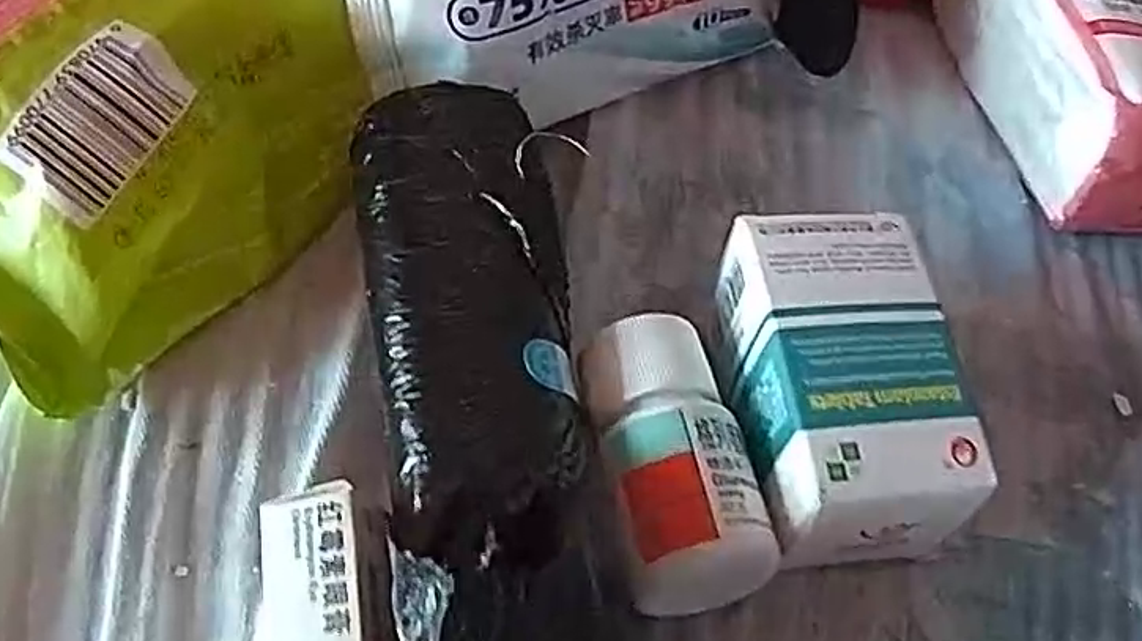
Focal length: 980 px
**Question:** Where along the depth axis is the small bottle, counting from the camera?
**Answer:** 14.1 centimetres

**Question:** Sanity check: how long is the small bottle really?
**Answer:** 4.9 centimetres

